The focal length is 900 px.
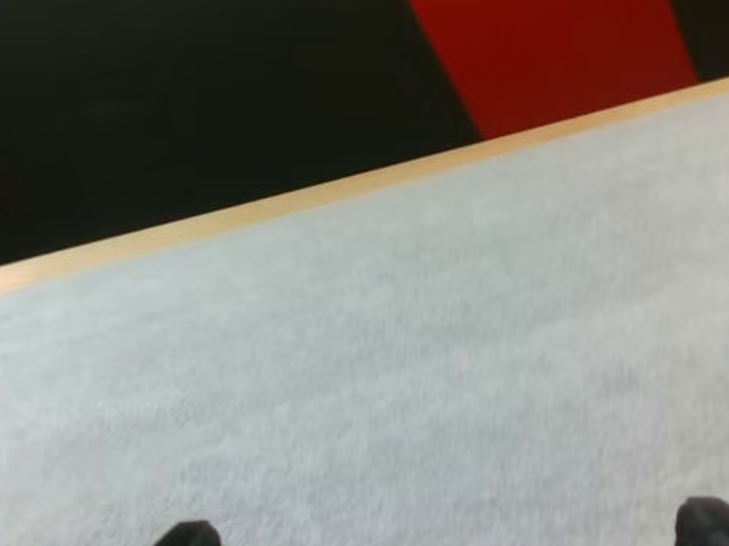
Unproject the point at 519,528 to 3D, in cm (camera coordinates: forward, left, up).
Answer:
(46.2, -8.1, -13.3)

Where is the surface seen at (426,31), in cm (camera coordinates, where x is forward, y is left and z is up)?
(107.6, -7.4, 28.5)

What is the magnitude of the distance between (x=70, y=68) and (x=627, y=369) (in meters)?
0.725

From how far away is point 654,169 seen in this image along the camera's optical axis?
28.88 inches

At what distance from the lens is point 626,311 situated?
1.941 ft

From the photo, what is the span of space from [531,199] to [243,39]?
45.6 cm

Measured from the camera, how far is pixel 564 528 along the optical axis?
1.502ft

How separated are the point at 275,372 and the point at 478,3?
643mm

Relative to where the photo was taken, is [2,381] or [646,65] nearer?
[2,381]

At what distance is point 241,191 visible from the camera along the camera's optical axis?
1118mm

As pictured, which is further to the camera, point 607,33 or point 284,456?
point 607,33

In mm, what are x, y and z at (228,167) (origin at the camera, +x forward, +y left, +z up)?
(1102, 164, 127)

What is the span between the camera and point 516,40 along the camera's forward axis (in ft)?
3.635

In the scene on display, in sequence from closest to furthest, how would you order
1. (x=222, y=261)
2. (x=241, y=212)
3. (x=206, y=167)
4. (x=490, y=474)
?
1. (x=490, y=474)
2. (x=222, y=261)
3. (x=241, y=212)
4. (x=206, y=167)

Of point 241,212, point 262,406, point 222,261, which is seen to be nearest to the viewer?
point 262,406

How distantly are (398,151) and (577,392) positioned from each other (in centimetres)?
65.1

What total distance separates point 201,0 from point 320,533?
700mm

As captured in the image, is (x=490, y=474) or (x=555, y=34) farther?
(x=555, y=34)

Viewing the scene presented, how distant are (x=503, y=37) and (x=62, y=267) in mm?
614

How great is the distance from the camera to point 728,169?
2.353ft

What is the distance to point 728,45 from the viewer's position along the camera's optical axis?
3.849 feet

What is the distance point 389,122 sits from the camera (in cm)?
111.9

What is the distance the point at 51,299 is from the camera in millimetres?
708
